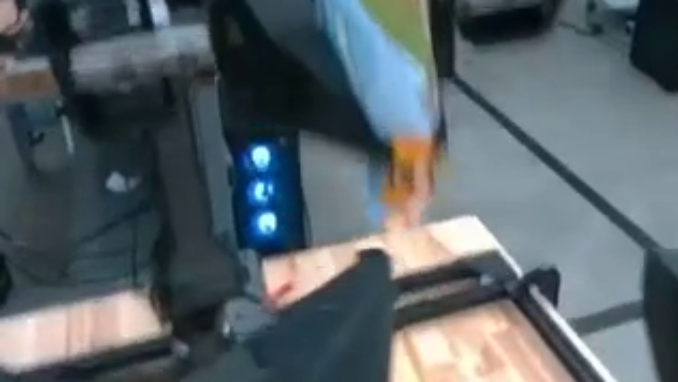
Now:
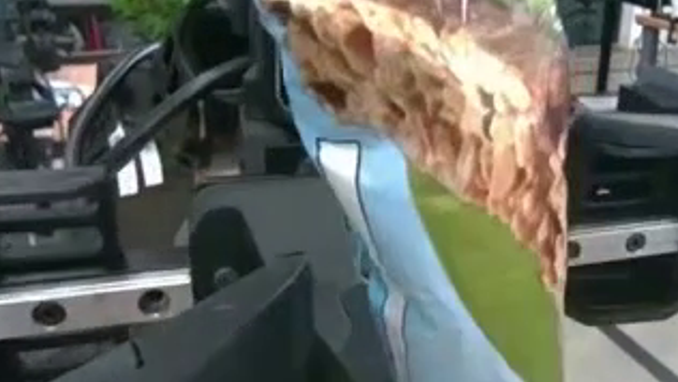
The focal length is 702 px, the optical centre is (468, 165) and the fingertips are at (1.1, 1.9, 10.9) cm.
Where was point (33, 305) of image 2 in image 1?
[112, 66]
